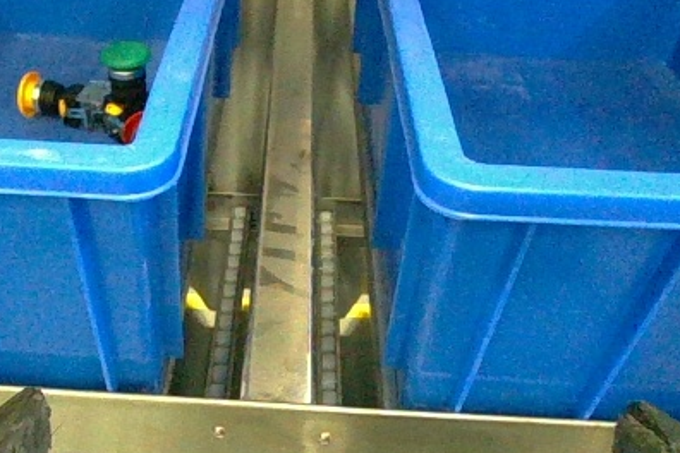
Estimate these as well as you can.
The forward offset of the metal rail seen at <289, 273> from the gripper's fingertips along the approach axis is 28.5 cm.
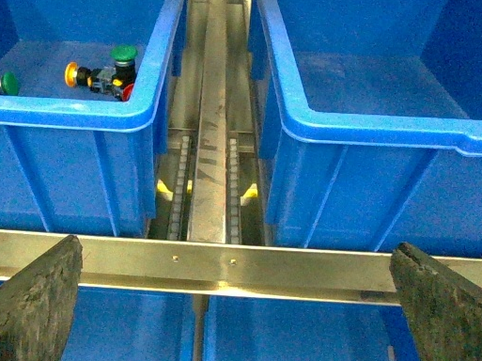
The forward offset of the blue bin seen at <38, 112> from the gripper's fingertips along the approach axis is 16.0 cm.
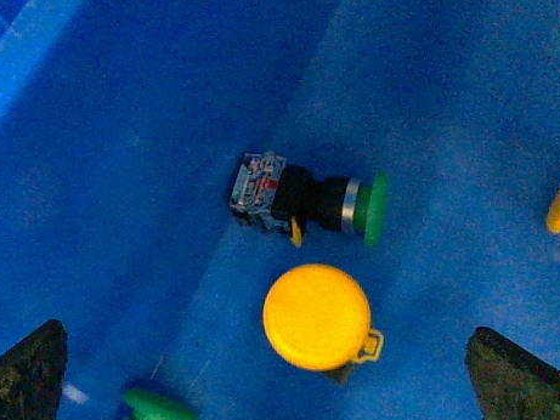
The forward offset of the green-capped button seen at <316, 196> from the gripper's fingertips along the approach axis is 14.5 cm.
